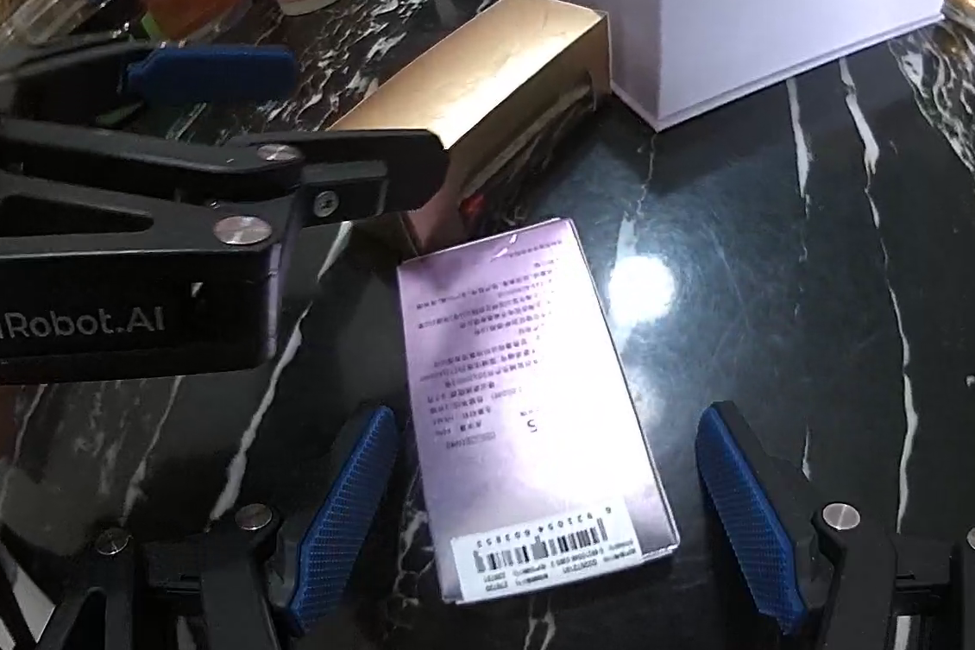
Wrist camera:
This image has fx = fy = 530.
width check, the purple box @ (541, 480) vs 30 millimetres: is it wider
True or false?
True
